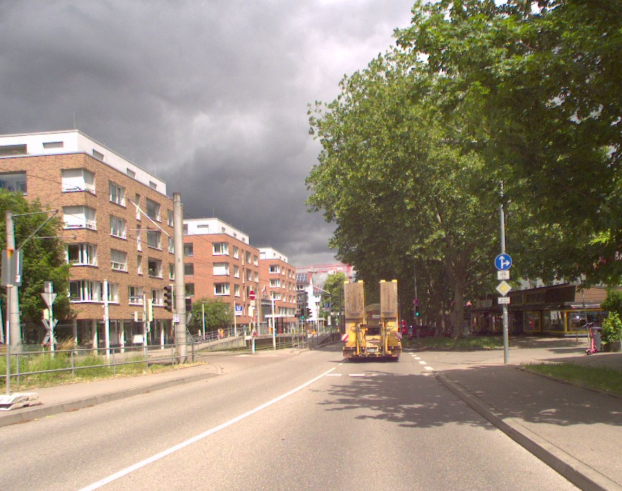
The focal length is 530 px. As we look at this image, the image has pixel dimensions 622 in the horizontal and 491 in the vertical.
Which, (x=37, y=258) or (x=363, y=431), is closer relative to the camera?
(x=363, y=431)

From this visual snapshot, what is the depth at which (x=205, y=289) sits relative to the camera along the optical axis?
2882 inches

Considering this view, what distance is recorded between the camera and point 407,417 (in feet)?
27.7

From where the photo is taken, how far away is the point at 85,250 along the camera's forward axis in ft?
135

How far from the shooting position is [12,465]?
5931mm

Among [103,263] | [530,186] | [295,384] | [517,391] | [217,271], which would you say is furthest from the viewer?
[217,271]

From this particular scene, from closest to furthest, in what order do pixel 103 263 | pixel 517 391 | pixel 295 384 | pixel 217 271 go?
pixel 517 391 → pixel 295 384 → pixel 103 263 → pixel 217 271

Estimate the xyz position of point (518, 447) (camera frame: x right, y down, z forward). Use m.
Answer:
(2.58, 2.46, 6.06)

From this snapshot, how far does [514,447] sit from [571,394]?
3.99 m

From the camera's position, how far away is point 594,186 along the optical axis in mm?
8516

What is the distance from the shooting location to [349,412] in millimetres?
9073

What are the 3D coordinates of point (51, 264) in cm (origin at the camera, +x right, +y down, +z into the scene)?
(-1789, 148, 3795)

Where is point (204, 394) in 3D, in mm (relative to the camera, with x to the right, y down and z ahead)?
(-2474, 3458, 12142)

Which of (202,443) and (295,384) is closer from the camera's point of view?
(202,443)

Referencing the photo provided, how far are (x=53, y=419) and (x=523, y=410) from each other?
26.1 ft

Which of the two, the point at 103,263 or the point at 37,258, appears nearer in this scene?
the point at 37,258

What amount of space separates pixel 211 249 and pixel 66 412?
212ft

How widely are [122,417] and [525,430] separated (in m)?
6.78

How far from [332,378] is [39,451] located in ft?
32.6

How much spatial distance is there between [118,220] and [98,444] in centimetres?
4186

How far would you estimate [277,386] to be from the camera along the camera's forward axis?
44.8ft

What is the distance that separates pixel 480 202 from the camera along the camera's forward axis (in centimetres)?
903

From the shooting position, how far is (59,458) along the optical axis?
6.23 m
